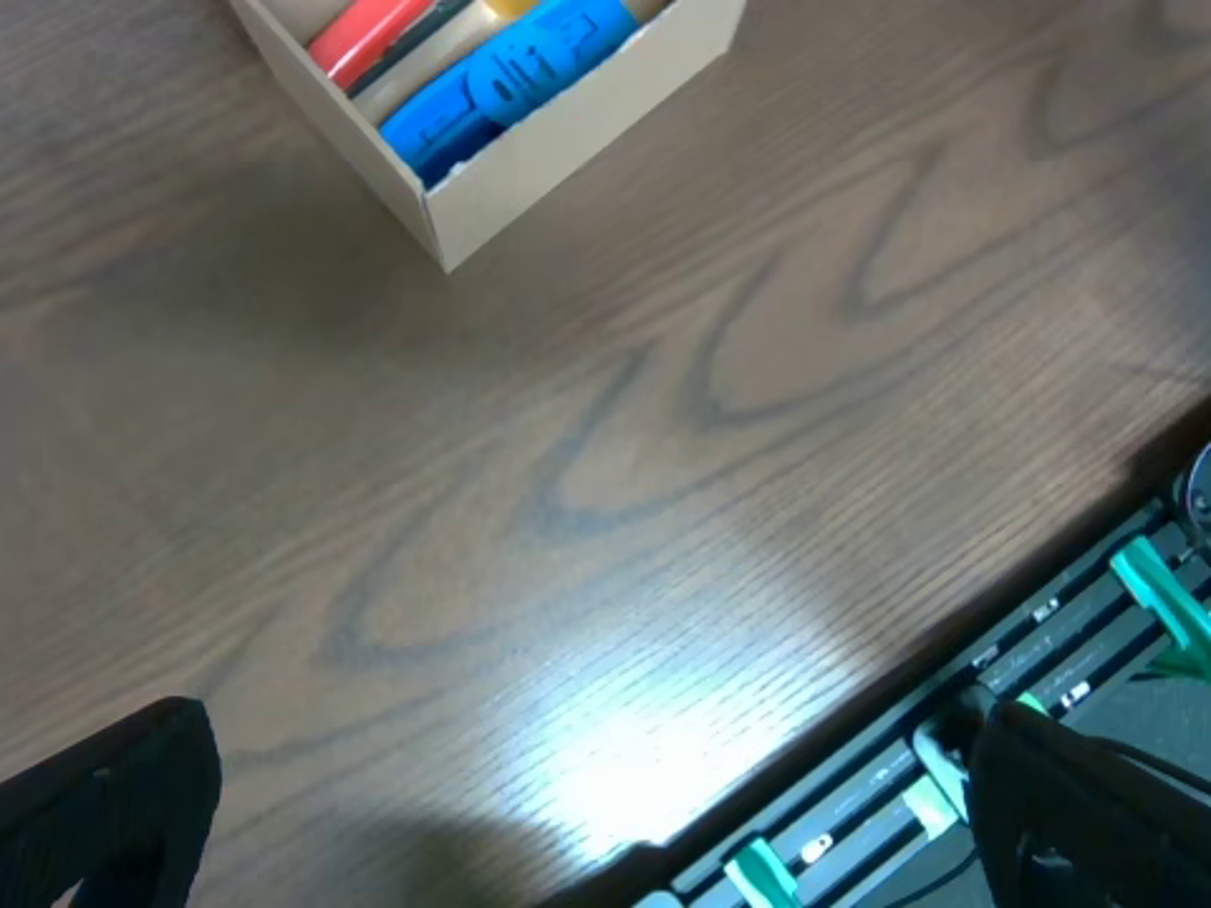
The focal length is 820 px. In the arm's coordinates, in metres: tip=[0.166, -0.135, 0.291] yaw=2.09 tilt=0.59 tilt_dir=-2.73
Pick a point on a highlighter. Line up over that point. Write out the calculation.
Highlighter: pixel (533, 61)
Where the gripper would land: (539, 605)
Offset right in the picture ~ -0.007 m
Offset up in the picture ~ 0.257 m
Picture right, in the arm's axes = (cos(yaw), sin(yaw)) = (cos(2.09), sin(2.09)) = (-0.496, 0.868)
Picture up, in the arm's axes = (-sin(yaw), cos(yaw)) = (-0.868, -0.496)
Move = offset right * picture right + offset up * picture up = -0.007 * (-0.496, 0.868) + 0.257 * (-0.868, -0.496) = (-0.220, -0.134) m
Target = tip + move = (0.166, -0.135) + (-0.220, -0.134) = (-0.054, -0.269) m
Distance to move = sqrt((-0.220)**2 + (-0.134)**2) = 0.258 m
Lined up before moving (within 0.02 m)? 0.258 >= 0.02, so no
